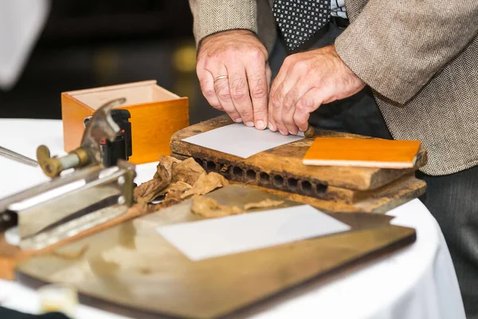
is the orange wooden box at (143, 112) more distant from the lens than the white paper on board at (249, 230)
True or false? True
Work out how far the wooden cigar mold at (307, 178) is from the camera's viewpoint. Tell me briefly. It's 1.69 m away.
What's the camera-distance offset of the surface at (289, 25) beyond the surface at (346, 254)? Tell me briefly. Something like 0.67 m.
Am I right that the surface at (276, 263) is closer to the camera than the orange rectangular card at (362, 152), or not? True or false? True
